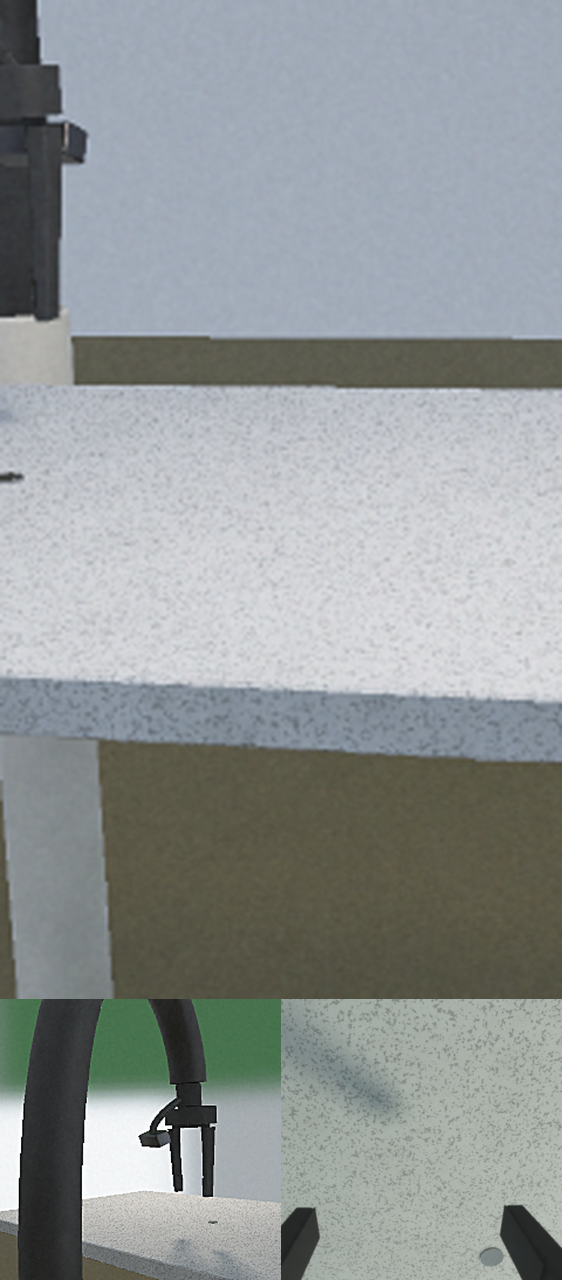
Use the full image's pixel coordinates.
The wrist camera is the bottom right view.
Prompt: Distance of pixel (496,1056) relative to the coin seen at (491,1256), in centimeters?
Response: It's about 17.3 centimeters.

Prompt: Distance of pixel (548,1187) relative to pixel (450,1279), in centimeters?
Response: It's about 12.4 centimeters.

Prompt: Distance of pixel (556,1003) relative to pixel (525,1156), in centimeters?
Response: It's about 10.5 centimeters.

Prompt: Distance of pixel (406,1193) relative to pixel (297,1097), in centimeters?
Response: It's about 10.8 centimeters.

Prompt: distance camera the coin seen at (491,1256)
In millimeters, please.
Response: I'd say 227 millimeters.

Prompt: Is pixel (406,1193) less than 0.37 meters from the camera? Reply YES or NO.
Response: YES

